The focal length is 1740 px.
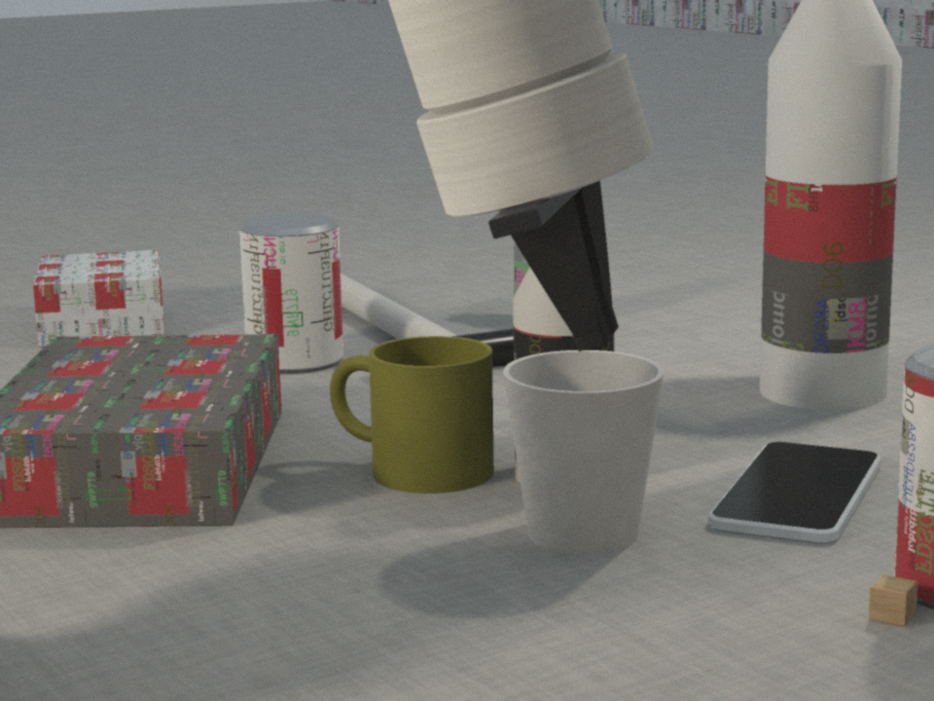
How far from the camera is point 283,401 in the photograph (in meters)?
1.227

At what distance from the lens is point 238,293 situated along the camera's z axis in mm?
1566

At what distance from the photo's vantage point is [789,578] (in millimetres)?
896

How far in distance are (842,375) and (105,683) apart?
0.587 metres

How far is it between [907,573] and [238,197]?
133.9cm

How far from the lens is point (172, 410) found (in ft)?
3.315

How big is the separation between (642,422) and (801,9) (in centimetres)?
37.6

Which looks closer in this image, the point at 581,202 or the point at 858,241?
the point at 581,202

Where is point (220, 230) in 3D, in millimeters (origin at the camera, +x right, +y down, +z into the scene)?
(-265, -129, 1867)

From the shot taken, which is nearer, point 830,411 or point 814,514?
point 814,514

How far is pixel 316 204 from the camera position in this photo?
79.11 inches

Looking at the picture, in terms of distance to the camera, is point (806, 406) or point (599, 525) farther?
point (806, 406)

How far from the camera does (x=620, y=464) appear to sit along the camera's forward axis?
918 millimetres

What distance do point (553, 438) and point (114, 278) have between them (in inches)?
23.18

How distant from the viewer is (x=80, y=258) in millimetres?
1473

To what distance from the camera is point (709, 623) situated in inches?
33.19

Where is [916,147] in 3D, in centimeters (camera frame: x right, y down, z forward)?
(61.3, -27.7, 236.8)
